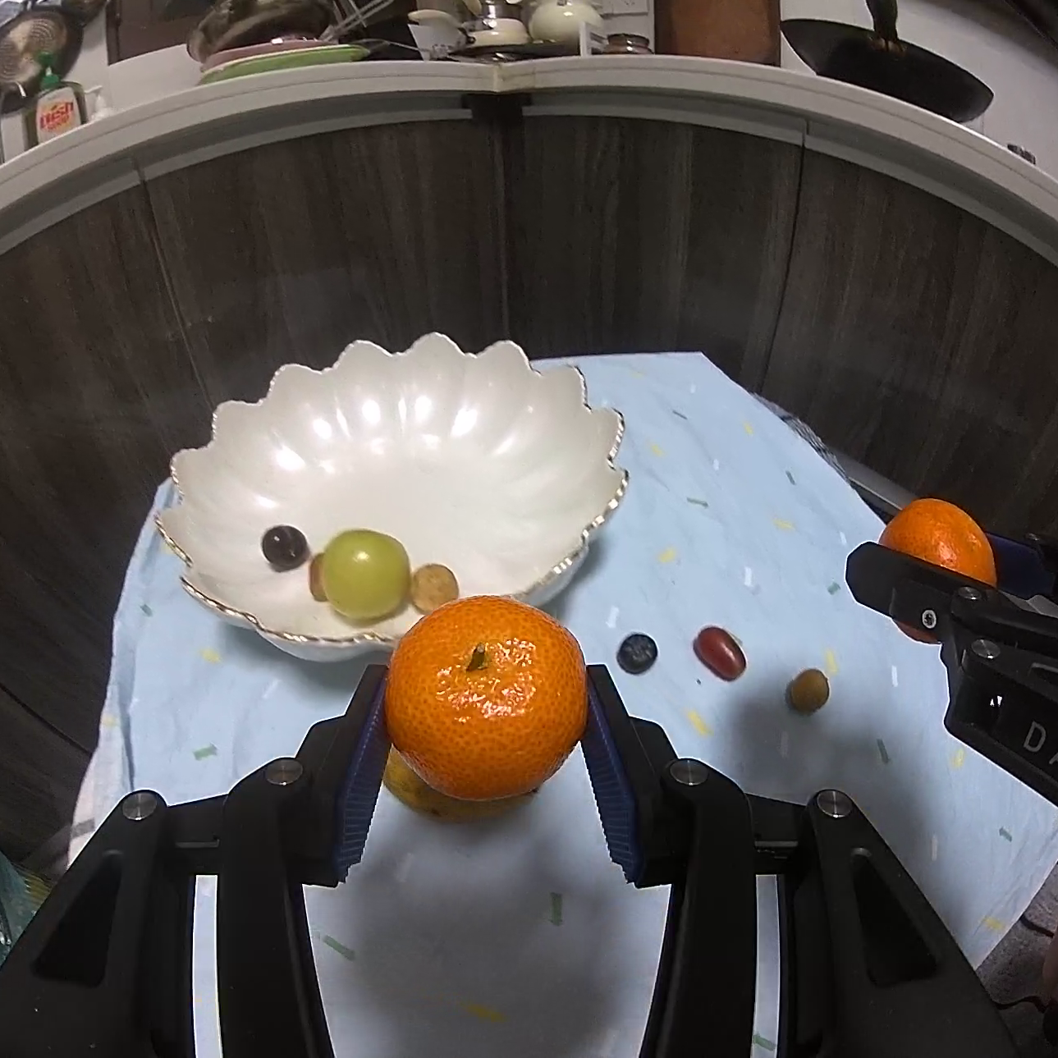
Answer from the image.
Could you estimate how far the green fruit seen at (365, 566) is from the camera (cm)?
~24.6 cm

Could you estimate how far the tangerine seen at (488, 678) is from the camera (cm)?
~9.4 cm

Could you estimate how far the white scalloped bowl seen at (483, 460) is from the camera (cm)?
~36.6 cm

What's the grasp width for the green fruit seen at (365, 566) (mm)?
~45 mm

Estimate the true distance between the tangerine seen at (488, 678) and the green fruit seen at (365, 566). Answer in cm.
~16.4 cm

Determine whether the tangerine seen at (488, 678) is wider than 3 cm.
yes

